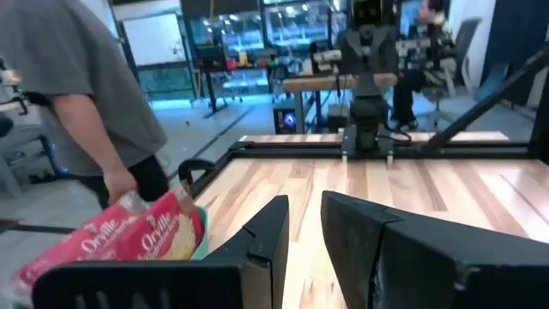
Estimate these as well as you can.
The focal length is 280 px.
Next target the packet at 81,245: what gripper-frame move gets the fingertips there? Tell me briefly.
23.6 cm left, 14.8 cm down and 16.5 cm forward, relative to the hand.

